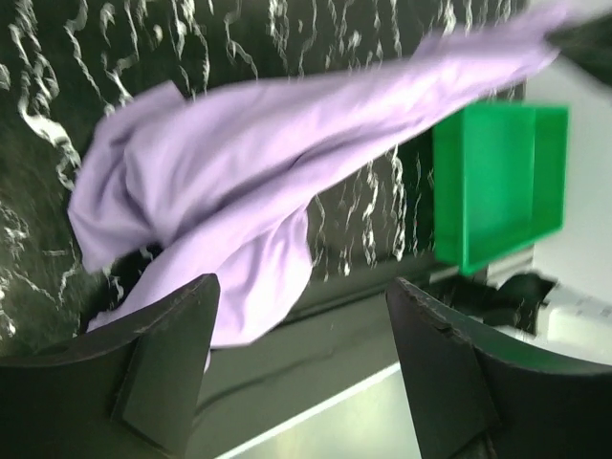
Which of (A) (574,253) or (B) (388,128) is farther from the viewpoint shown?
(A) (574,253)

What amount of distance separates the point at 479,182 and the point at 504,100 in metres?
0.17

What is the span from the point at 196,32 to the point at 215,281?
28.4 cm

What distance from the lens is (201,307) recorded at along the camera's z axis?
0.12m

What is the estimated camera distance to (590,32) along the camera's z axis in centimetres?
29.8

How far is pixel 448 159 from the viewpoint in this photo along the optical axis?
0.54 metres

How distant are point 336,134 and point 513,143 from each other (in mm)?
533

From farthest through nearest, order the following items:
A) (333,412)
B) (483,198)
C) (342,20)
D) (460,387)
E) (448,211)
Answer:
(483,198)
(448,211)
(333,412)
(342,20)
(460,387)

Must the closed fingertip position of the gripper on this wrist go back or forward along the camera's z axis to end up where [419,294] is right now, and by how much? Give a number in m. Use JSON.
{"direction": "back", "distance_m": 0.034}

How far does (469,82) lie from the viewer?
31.8 cm

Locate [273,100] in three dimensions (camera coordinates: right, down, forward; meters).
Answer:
(-0.029, -0.116, 0.328)

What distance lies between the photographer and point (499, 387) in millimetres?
61

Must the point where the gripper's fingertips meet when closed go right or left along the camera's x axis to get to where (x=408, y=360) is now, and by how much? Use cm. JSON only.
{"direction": "right", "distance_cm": 3.5}

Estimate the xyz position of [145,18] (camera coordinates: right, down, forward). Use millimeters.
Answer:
(-135, -179, 308)

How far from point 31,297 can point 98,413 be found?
0.915 ft

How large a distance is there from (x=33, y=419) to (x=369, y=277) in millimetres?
475

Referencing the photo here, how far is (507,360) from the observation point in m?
0.06

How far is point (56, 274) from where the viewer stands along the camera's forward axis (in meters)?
0.29

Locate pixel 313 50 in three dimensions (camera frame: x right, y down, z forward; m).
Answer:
(0.006, -0.204, 0.413)

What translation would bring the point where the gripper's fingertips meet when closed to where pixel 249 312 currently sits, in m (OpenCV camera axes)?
(-0.053, 0.055, 0.200)

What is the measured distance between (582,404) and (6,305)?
1.138 feet

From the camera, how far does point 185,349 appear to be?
0.11 metres

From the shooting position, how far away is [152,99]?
12.50 inches

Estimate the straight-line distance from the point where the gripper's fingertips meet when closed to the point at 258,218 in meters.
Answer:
0.17

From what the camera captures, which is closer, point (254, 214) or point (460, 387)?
point (460, 387)

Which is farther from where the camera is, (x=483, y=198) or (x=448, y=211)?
(x=483, y=198)

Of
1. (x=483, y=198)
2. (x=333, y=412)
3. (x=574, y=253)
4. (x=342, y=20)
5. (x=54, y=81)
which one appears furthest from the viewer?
(x=574, y=253)
